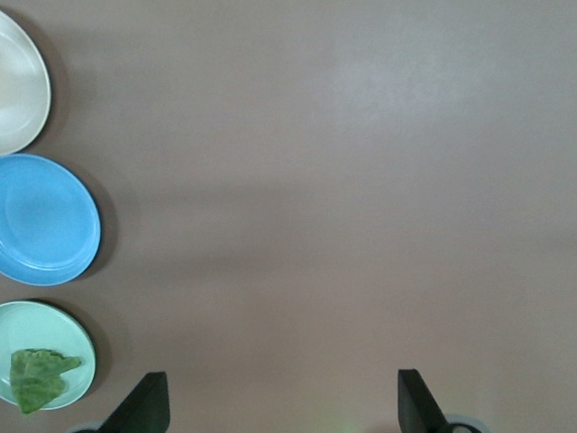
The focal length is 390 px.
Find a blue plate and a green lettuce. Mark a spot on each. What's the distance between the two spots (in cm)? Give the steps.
Blue plate: pixel (41, 216), depth ≈ 58.2 cm
Green lettuce: pixel (37, 383), depth ≈ 63.5 cm
Gap across the image ≈ 27.5 cm
Depth gap = 63.5 - 58.2 = 5.3 cm
Straight-line distance = sqrt(gap across the image^2 + depth gap^2) = sqrt(27.5^2 + 5.3^2) = 28.0 cm
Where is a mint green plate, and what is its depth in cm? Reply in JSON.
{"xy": [17, 325], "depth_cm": 63.0}
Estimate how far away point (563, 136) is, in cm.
54.9
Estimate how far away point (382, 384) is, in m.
0.658
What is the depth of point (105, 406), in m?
0.675
